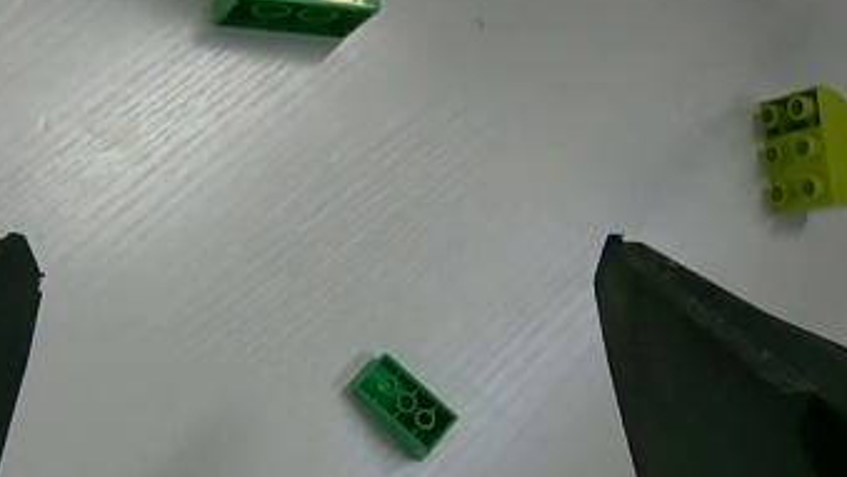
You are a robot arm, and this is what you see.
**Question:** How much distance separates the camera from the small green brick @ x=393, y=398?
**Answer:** ~31.8 cm

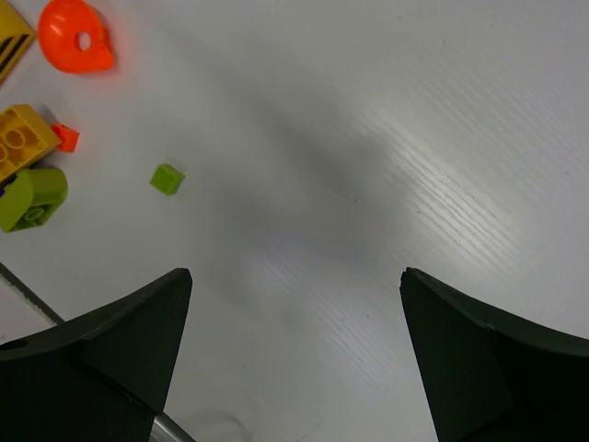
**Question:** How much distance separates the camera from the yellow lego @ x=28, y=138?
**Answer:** ~24.0 cm

